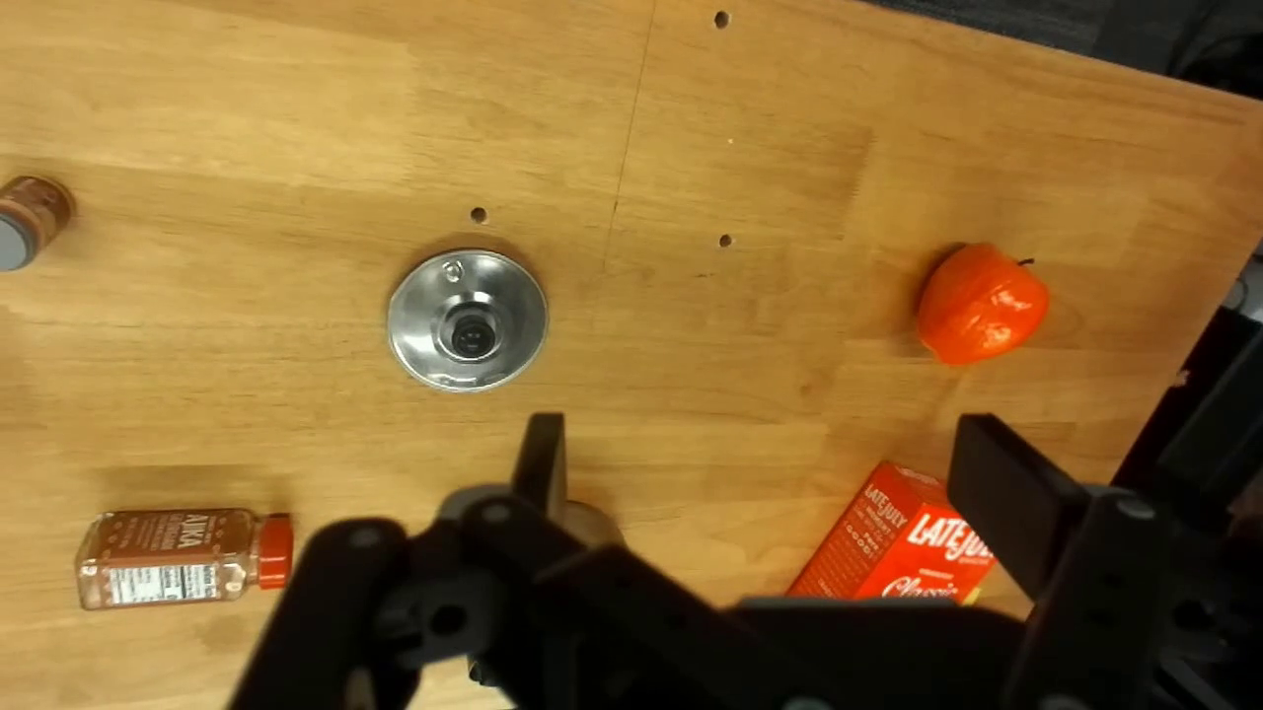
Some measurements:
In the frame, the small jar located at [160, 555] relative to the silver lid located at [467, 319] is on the left.
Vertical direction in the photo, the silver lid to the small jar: down.
